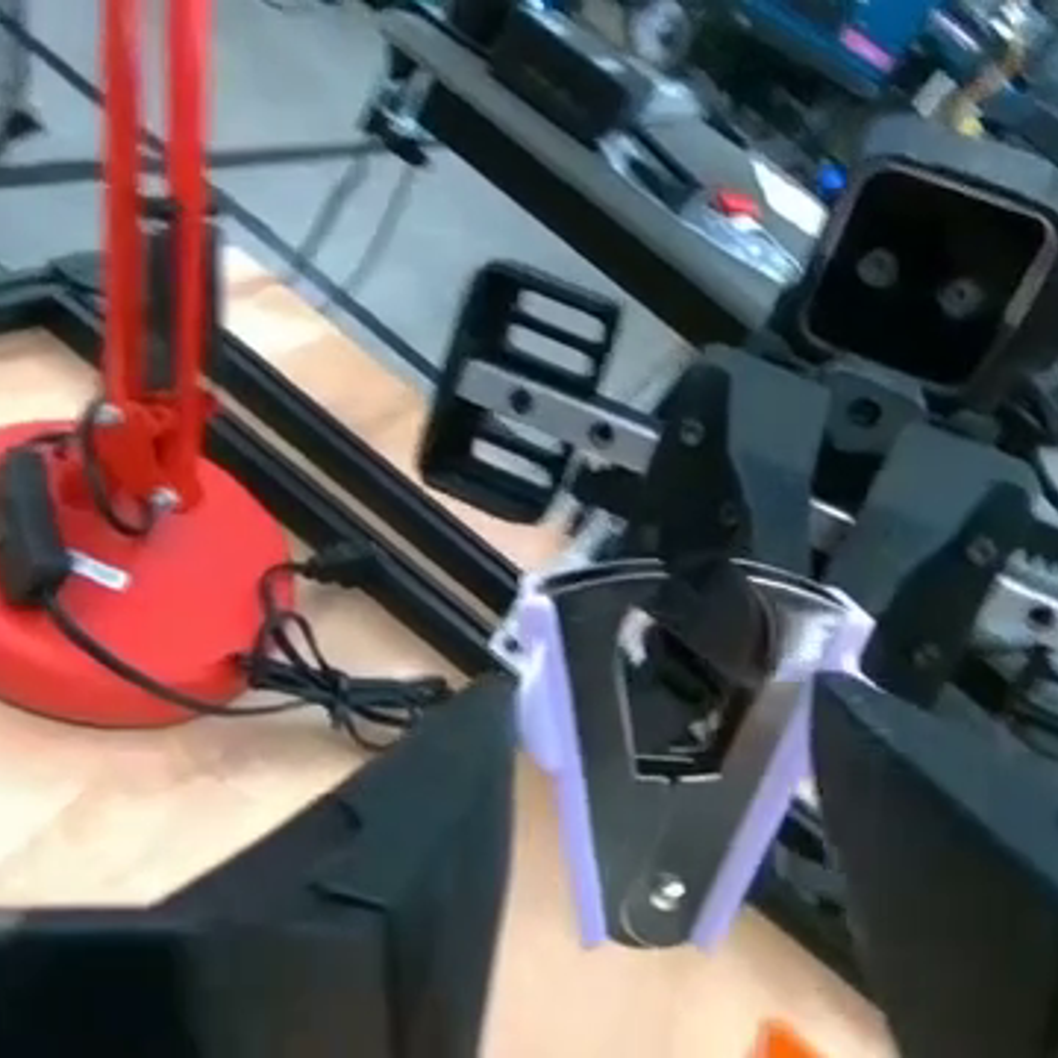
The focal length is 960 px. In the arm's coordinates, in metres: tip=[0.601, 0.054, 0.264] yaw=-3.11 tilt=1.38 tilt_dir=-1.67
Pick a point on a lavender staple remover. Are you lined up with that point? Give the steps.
Lavender staple remover: at (659, 750)
Spot straight below the gripper: below the picture
Offset right in the picture ≈ 0.015 m
Offset up in the picture ≈ 0.017 m
Picture right, in the arm's axes = (cos(yaw), sin(yaw)) = (cos(-3.11), sin(-3.11)) = (-1.000, -0.032)
Picture up, in the arm's axes = (-sin(yaw), cos(yaw)) = (0.032, -1.000)
Move = offset right × picture right + offset up × picture up = 0.015 × (-1.000, -0.032) + 0.017 × (0.032, -1.000) = (-0.014, -0.017) m
New position = tip + move = (0.601, 0.054) + (-0.014, -0.017) = (0.587, 0.037) m
Length of the move = √((-0.014)² + (-0.017)²) = 0.022 m
Lined up (within 0.02 m)? 0.022 ≥ 0.02, so no
